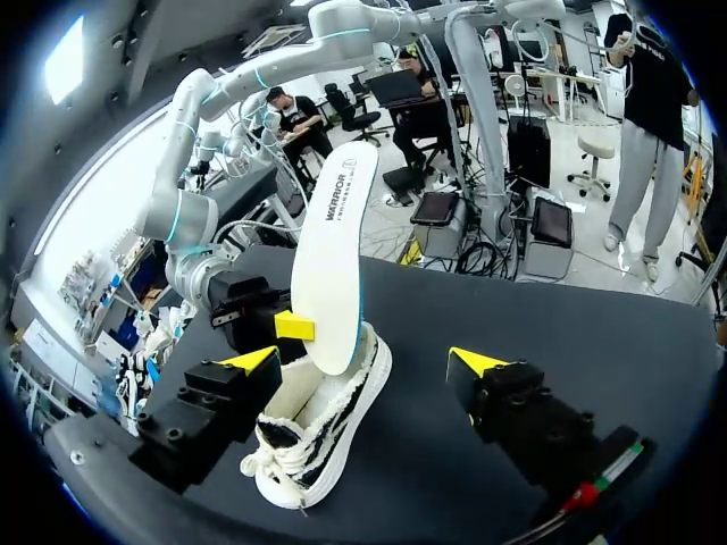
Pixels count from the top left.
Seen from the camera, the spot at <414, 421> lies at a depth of 22.2 cm.
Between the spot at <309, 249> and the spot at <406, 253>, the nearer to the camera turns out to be the spot at <309, 249>.
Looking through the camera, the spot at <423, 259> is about 125.4 cm away.
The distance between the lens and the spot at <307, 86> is 386.0 cm.
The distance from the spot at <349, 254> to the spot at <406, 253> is 126.7 cm.
